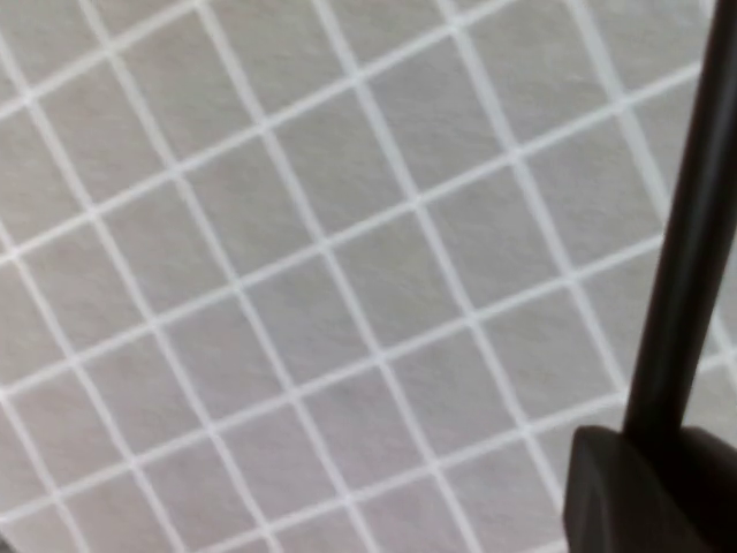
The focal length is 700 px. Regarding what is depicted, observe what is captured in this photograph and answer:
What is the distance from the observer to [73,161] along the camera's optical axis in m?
0.324

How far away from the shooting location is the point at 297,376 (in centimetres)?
33.6

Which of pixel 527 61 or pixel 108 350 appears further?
pixel 108 350

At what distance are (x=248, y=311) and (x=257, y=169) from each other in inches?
2.64

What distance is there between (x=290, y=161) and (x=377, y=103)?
0.149ft

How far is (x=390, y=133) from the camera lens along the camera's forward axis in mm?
296

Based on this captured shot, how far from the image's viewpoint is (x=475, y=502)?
33.8 cm

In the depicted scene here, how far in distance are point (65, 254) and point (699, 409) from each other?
0.299 m

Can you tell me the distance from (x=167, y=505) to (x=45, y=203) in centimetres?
16.5

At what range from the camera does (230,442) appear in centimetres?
35.1

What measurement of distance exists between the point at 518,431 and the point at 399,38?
181 mm

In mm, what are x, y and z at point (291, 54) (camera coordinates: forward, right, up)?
(293, -31, 99)

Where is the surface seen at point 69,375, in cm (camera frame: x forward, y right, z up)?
(35.7, -15.0, -4.2)

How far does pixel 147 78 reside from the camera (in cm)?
30.8

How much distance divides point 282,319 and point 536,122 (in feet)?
0.468

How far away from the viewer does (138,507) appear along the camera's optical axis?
37.2cm

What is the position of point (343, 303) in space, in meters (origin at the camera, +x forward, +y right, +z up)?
(0.321, -0.010, -0.006)

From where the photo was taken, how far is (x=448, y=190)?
29.9cm

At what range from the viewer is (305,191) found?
309 mm
